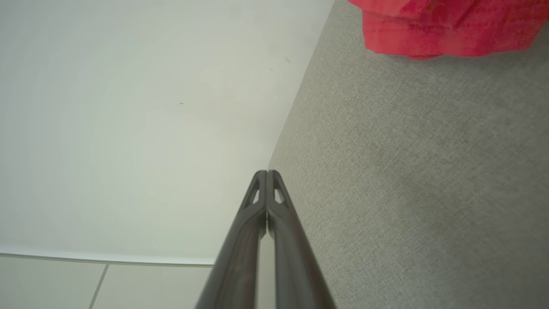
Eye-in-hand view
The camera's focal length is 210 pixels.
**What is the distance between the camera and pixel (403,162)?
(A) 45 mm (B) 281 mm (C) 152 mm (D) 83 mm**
C

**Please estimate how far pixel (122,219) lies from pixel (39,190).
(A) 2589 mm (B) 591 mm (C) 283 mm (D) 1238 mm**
C

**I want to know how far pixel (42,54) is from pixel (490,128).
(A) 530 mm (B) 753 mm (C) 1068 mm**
B

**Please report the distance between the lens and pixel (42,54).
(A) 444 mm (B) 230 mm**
A

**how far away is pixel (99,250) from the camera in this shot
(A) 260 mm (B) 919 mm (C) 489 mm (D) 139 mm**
B

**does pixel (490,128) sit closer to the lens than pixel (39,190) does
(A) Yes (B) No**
A

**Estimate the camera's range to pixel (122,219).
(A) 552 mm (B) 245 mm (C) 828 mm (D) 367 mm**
C

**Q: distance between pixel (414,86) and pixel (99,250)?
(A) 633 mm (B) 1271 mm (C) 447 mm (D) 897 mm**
B

